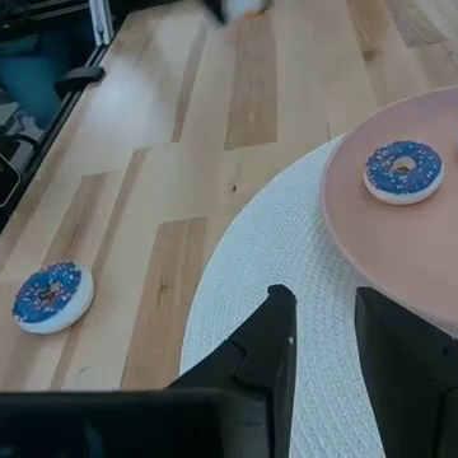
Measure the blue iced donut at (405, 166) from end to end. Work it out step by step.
Real size: about 4.7 cm
Edge pixels: (365, 172), (443, 172)
Size in pixels = 443 - 365 = 78 px
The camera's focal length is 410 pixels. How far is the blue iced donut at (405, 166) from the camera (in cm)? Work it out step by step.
Distance from the camera = focal length * real size / size in pixels = 410 * 4.7 / 78 = 24.7 cm
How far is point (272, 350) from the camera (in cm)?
7.1
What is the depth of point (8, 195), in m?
0.344
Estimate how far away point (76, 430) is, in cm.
3.6
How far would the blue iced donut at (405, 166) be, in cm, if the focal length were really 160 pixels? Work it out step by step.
Distance from the camera = focal length * real size / size in pixels = 160 * 4.7 / 78 = 9.6 cm
